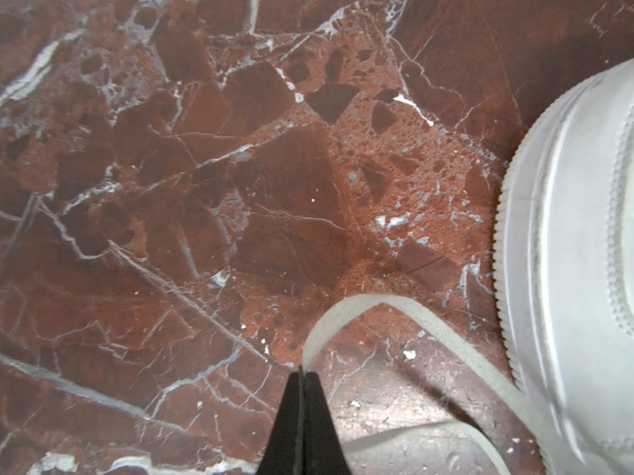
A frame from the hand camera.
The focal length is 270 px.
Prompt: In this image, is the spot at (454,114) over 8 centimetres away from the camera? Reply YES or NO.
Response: YES

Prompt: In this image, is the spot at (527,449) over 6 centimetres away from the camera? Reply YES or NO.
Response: YES

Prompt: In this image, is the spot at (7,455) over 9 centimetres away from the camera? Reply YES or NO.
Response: YES

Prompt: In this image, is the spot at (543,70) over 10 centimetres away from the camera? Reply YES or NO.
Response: YES

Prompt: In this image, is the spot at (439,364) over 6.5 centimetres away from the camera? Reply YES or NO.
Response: YES

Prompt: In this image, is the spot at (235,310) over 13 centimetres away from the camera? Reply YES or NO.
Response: YES

